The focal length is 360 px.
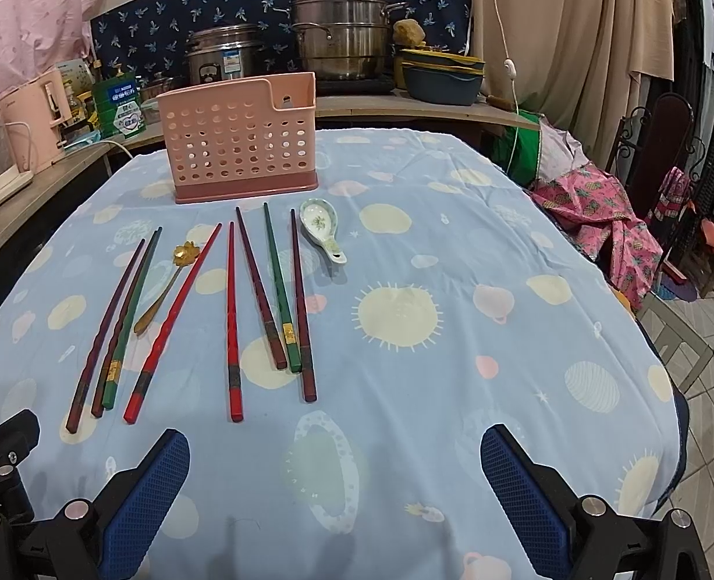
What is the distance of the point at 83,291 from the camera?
0.285 m

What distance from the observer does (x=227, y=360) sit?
0.228 metres

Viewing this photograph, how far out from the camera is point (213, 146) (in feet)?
1.243

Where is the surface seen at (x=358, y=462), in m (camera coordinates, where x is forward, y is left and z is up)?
(0.177, -0.002, -0.091)

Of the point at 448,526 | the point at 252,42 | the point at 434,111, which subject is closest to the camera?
the point at 448,526

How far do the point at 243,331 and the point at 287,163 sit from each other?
9.69 inches

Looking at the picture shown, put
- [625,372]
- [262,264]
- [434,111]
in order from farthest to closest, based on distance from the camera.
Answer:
[434,111], [262,264], [625,372]

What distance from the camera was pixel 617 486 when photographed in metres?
0.157

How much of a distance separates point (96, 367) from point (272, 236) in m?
0.202

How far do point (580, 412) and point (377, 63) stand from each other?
104.3 cm

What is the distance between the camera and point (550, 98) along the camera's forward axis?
1.145 metres

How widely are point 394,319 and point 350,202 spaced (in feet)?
0.598

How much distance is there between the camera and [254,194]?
42.2 cm

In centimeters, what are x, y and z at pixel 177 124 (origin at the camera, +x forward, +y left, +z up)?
(35.5, 20.4, 20.1)

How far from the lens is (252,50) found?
2.984ft

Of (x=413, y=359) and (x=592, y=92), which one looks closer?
(x=413, y=359)

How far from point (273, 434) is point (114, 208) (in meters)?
0.417

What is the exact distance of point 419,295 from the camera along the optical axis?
282mm

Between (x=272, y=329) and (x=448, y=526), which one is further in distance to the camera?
(x=272, y=329)

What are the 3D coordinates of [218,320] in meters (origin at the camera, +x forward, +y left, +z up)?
(0.258, 0.104, -0.022)

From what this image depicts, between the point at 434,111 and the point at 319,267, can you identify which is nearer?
the point at 319,267

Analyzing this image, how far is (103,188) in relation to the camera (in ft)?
1.614

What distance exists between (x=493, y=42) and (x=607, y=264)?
86.2 centimetres
